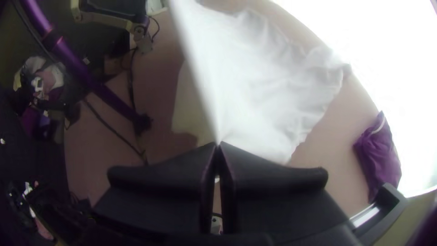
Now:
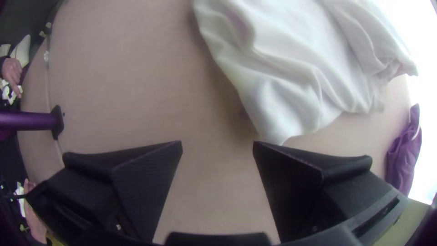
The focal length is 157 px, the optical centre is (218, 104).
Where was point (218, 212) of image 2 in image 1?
hidden
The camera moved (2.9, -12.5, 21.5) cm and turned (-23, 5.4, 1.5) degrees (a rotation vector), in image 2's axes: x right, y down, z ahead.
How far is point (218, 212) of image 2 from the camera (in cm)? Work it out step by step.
Same point in image 1: hidden, so can't triangulate
Depth ≈ 15.0 cm
